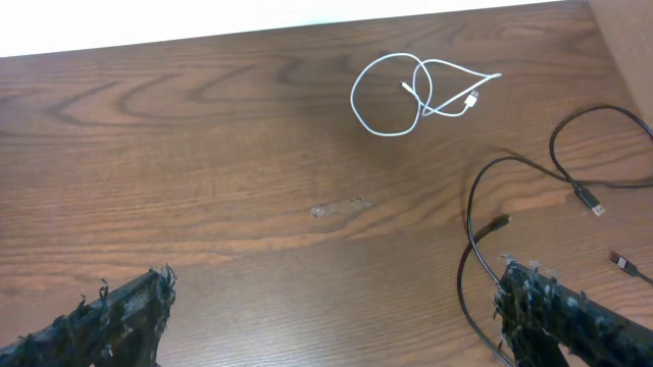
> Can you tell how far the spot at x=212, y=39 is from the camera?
52.4 cm
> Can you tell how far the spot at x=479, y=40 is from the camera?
55.0 cm
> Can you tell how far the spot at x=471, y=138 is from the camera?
49.7 cm
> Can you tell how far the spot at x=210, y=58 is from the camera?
51.3 cm
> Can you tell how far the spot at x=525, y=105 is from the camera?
51.8 cm
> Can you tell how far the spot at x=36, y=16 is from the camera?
44.3 cm
